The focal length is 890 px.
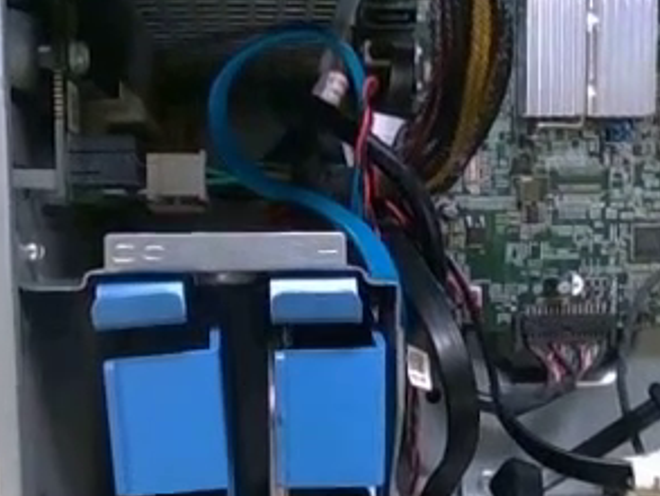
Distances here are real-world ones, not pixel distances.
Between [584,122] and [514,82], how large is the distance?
28 millimetres

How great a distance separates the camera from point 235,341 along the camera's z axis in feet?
0.560

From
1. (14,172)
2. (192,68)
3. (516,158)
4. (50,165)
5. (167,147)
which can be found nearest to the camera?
(14,172)

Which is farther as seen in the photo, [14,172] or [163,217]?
[163,217]

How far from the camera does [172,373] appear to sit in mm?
161

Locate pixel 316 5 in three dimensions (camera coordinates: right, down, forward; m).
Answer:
(-0.003, -0.052, 0.198)

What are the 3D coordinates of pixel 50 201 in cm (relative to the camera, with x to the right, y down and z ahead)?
(-5.4, -0.9, 17.2)

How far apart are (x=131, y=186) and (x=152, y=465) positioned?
56mm

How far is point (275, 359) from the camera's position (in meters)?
0.161

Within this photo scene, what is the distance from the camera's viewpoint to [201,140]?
8.85 inches

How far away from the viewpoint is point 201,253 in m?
0.161

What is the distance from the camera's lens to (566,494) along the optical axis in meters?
0.293

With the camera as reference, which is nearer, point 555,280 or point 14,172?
point 14,172

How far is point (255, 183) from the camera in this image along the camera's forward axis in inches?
8.75

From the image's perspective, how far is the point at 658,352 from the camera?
1.043ft

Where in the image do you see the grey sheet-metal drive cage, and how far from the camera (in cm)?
(224,249), 16.1 cm

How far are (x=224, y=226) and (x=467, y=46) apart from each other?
7.5 cm

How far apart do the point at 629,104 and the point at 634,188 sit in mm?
28
